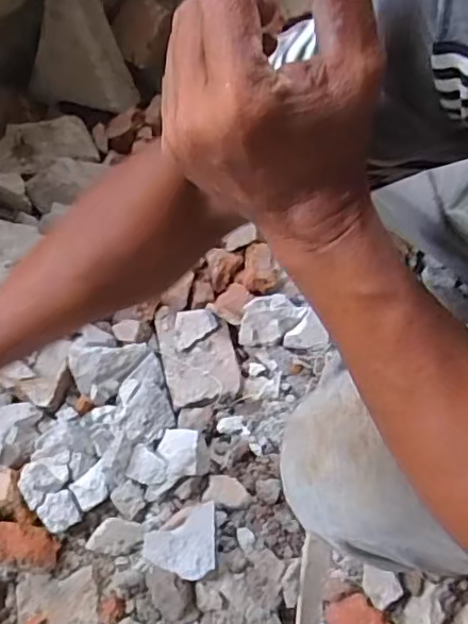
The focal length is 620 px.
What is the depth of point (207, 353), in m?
0.757
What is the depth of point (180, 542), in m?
0.649
